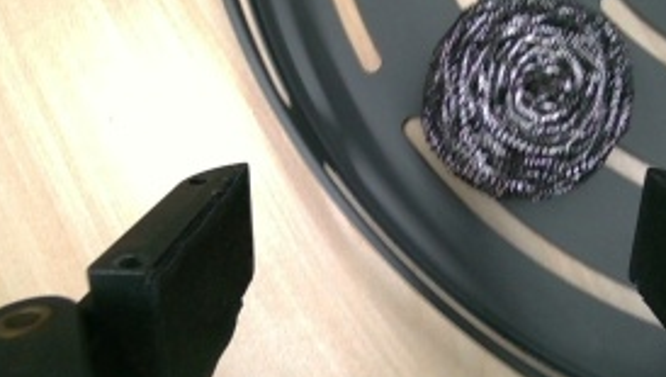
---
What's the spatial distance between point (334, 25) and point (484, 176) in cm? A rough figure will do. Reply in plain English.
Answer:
The distance separating point (334, 25) and point (484, 176) is roughly 8 centimeters.
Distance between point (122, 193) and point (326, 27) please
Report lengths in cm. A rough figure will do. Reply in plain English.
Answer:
A string stretched from point (122, 193) to point (326, 27) would measure 10 centimeters.
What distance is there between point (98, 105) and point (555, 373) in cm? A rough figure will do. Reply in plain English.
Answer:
From point (98, 105) to point (555, 373) it is 19 centimeters.
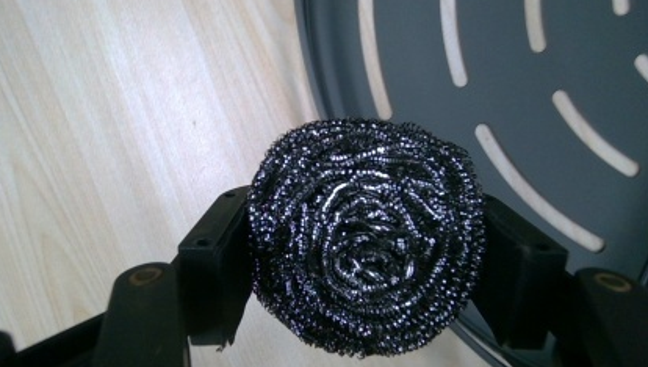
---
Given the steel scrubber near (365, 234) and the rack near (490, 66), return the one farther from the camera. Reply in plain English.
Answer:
Comparing the rack near (490, 66) and the steel scrubber near (365, 234), the more distant object is the rack.
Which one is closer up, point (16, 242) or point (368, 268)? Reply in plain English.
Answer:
Comparing point (16, 242) with point (368, 268), the nearer to the camera is point (368, 268).
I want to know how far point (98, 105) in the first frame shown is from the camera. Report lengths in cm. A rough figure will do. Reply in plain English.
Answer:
The z-distance from the camera to point (98, 105) in the first frame shown is 20 centimeters.
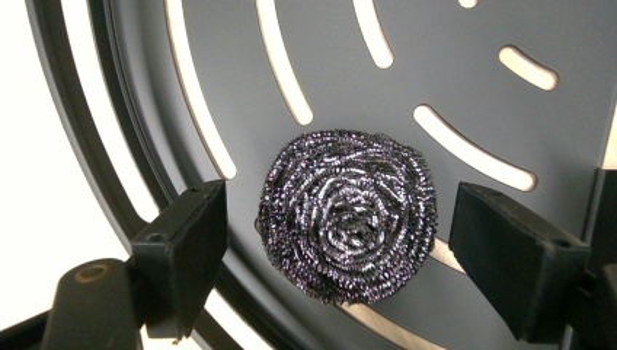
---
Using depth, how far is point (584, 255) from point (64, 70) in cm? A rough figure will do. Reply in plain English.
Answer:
Going straight from point (584, 255) to point (64, 70) covers 20 centimeters.
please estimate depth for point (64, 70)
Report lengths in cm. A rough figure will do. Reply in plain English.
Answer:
The camera is separated from point (64, 70) by 14 centimeters.
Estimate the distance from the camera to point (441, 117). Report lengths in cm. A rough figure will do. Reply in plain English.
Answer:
The camera depth at point (441, 117) is 13 centimeters.
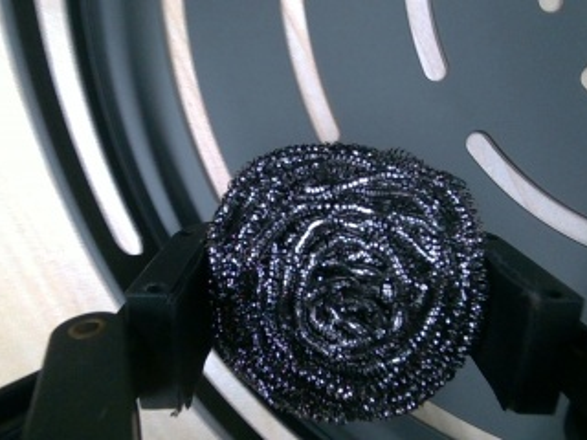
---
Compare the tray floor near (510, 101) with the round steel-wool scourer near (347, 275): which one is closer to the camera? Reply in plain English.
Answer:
In the depth comparison of the tray floor near (510, 101) and the round steel-wool scourer near (347, 275), the closer one is the round steel-wool scourer.
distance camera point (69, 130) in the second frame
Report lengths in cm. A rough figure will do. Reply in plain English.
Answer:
The distance between the lens and point (69, 130) in the second frame is 18 centimeters.
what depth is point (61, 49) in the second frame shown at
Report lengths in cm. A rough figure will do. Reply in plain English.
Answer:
Looking through the camera, point (61, 49) in the second frame shown is about 18 centimeters away.
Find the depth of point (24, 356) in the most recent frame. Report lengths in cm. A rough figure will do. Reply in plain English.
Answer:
As far as I can tell, point (24, 356) in the most recent frame is 15 centimeters from the camera.
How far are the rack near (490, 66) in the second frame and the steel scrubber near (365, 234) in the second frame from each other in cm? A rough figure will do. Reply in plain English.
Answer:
Measured in 3D, the distance from the rack near (490, 66) in the second frame to the steel scrubber near (365, 234) in the second frame is 14 centimeters.
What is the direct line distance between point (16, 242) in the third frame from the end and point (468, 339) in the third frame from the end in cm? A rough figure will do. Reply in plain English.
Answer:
A straight line from point (16, 242) in the third frame from the end to point (468, 339) in the third frame from the end would be 25 centimeters long.
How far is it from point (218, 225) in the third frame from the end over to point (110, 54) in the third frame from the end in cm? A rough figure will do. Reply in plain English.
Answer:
Measured in 3D, the distance from point (218, 225) in the third frame from the end to point (110, 54) in the third frame from the end is 15 centimeters.
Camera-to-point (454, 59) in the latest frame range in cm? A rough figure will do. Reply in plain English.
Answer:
The distance between the lens and point (454, 59) in the latest frame is 13 centimeters.
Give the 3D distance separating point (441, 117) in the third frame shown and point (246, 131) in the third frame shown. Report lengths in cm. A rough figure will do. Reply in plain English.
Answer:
In the real scene, point (441, 117) in the third frame shown and point (246, 131) in the third frame shown are separated by 8 centimeters, point to point.
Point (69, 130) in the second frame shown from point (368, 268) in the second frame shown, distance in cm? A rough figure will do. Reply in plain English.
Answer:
The segment joining point (69, 130) in the second frame shown and point (368, 268) in the second frame shown has a length of 19 centimeters.
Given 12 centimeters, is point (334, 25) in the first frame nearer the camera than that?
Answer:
No
